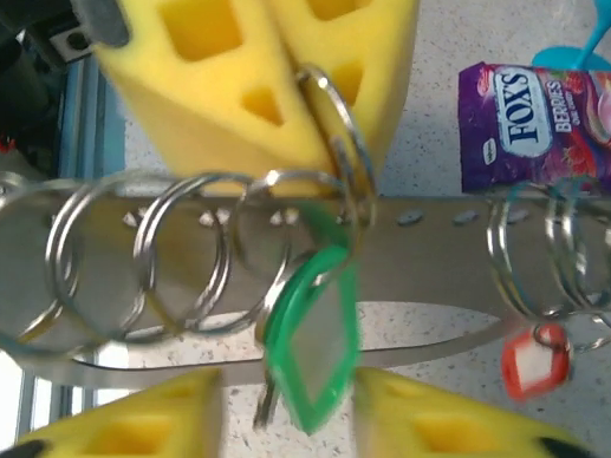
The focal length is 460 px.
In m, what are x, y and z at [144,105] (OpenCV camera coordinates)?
(-0.024, -0.019, 0.068)

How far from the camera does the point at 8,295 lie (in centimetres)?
7.5

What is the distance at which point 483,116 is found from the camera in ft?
1.240

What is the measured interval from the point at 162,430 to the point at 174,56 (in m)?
0.056

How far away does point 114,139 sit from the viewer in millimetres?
384

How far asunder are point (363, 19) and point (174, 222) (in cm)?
4.4

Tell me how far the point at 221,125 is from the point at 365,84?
0.021 m

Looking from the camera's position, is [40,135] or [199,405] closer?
[199,405]

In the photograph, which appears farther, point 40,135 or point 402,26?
point 40,135

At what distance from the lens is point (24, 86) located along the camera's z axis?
1.094 ft

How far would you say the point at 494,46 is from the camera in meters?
0.450

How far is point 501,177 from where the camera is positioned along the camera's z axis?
345 mm

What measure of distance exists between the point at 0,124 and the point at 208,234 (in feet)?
1.143

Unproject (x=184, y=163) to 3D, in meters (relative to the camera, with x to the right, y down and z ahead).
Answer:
(-0.021, -0.011, 0.079)

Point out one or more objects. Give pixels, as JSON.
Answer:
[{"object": "ring", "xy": [333, 139]}, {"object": "keyring", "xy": [312, 339]}]

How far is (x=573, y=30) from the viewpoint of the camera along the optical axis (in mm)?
466

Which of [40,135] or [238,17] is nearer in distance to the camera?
[238,17]

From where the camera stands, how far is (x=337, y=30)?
66 mm
